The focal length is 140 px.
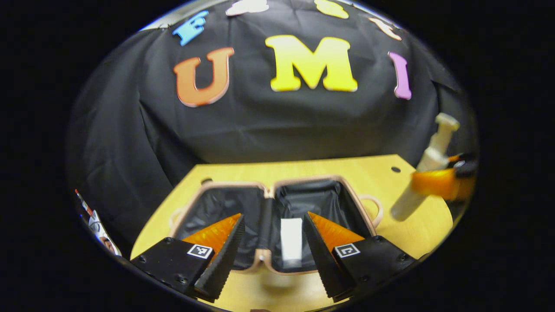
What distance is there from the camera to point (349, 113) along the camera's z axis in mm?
475

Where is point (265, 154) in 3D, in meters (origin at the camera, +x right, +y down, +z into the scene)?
(-0.047, -0.021, 0.592)

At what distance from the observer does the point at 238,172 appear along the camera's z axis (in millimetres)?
564

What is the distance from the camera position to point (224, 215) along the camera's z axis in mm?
316

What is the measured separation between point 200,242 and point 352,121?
1.992 feet

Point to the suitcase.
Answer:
(269, 203)

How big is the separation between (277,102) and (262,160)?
0.952ft

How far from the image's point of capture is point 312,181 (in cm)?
39.2

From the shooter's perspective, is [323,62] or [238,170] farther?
[238,170]

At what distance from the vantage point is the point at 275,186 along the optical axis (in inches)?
15.12

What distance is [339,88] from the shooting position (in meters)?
0.428

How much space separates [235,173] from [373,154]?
0.670 m

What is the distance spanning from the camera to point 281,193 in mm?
395

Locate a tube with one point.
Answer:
(291, 242)

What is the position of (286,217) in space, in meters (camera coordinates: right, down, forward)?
(0.027, 0.177, 0.336)

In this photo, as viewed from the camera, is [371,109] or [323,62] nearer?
[323,62]

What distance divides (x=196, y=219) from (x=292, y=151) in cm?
46.0

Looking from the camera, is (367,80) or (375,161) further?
(375,161)

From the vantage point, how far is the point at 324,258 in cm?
6.4
